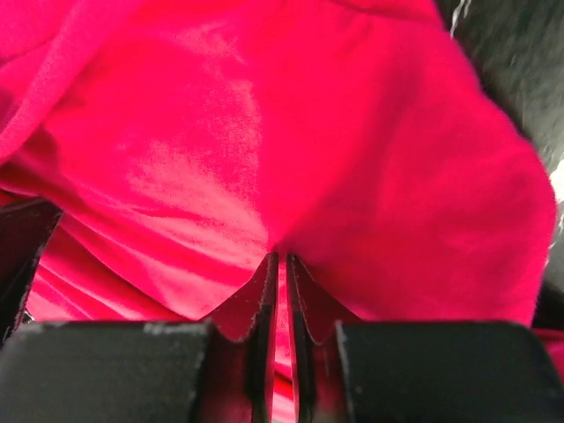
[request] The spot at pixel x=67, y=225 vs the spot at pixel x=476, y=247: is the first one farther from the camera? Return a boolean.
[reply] True
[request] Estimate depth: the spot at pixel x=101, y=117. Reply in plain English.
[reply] The spot at pixel x=101, y=117 sits about 13.7 centimeters away.
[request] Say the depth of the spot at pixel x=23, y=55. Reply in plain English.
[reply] 13.4 centimeters from the camera.
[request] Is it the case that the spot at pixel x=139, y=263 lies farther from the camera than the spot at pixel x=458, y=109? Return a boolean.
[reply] True
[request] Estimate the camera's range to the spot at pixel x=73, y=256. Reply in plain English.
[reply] The camera is 18.9 centimeters from the spot at pixel x=73, y=256.
